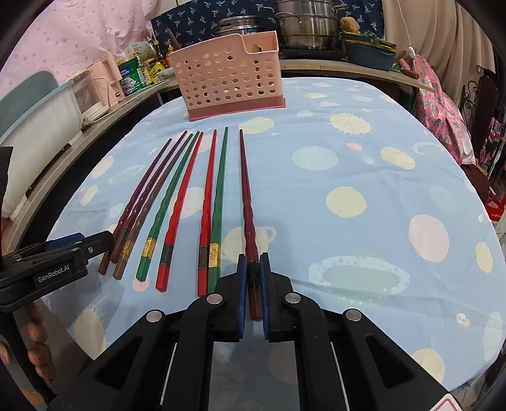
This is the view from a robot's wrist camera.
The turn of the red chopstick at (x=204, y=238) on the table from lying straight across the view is 90°.
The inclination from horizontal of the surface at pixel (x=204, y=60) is 89°.
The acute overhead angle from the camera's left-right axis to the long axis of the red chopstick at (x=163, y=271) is 81°.
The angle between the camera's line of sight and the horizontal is 47°.
